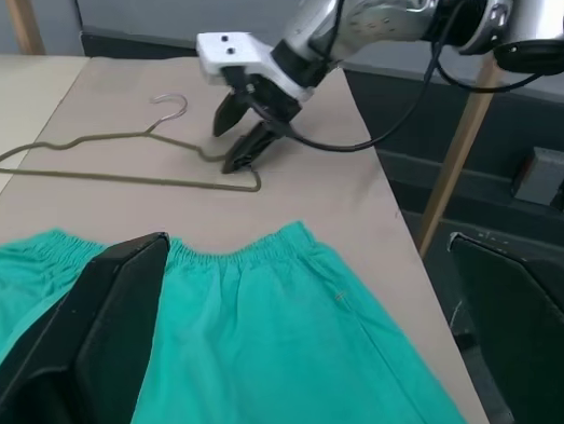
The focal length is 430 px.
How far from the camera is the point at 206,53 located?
0.382m

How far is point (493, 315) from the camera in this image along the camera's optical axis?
3.53 inches

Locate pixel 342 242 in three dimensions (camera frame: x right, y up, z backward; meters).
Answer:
(0.053, -0.027, -0.377)

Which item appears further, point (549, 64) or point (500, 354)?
point (549, 64)

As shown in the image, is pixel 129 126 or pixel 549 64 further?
pixel 129 126

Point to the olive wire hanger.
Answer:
(117, 177)

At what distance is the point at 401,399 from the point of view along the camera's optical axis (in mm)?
259

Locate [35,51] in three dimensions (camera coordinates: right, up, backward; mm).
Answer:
(-411, 268, -694)

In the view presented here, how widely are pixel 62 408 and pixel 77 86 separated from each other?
2.019 ft

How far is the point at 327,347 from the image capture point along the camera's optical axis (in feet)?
0.918

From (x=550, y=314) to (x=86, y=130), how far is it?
1.714 feet

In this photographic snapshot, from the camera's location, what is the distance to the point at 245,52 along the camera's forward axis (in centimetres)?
39.1

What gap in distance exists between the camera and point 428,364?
0.956 ft

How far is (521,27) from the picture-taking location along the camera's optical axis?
1.139ft

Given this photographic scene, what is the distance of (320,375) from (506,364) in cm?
19.8

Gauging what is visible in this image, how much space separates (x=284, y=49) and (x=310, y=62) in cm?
2.8

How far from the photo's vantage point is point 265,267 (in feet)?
1.020

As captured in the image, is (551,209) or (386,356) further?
(551,209)
